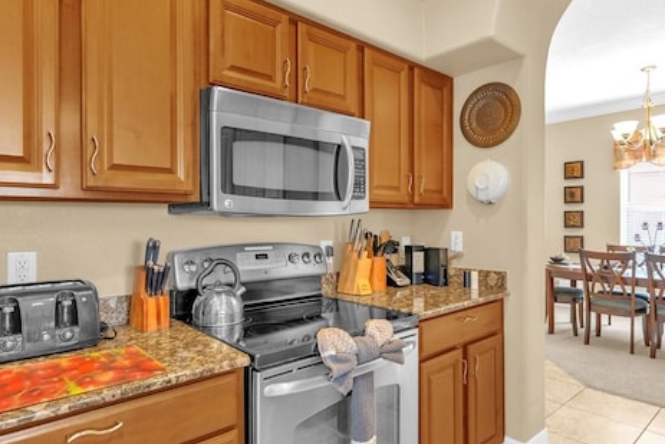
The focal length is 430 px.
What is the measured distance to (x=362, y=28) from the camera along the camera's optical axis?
201cm

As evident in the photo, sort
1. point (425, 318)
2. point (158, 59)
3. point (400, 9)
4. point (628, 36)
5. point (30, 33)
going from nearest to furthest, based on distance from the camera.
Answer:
1. point (30, 33)
2. point (158, 59)
3. point (425, 318)
4. point (400, 9)
5. point (628, 36)

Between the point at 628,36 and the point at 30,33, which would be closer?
the point at 30,33

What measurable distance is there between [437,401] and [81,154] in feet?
5.62

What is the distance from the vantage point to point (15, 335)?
1224 millimetres

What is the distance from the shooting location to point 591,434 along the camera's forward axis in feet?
8.81

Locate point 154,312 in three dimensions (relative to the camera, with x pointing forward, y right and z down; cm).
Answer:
(156, -65, 33)

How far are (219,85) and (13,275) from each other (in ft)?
3.14

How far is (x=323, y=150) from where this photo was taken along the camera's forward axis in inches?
73.8

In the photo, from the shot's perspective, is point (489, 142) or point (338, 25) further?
point (489, 142)

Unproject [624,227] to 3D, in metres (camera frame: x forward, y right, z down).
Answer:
(5.84, 3.90, 0.07)

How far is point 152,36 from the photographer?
143 cm

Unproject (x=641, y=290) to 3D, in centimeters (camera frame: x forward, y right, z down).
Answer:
(474, 333, 74)

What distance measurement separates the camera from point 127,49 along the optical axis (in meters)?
1.37

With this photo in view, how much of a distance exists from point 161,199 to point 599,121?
6.41m

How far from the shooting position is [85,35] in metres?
1.29

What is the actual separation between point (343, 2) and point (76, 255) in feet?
5.05

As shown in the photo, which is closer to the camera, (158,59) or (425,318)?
(158,59)

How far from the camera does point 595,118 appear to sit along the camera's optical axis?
6065 mm

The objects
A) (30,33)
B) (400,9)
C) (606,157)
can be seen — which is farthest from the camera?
(606,157)

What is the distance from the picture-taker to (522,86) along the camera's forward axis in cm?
231

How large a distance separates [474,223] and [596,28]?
92.8 inches

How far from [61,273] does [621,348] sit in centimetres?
484
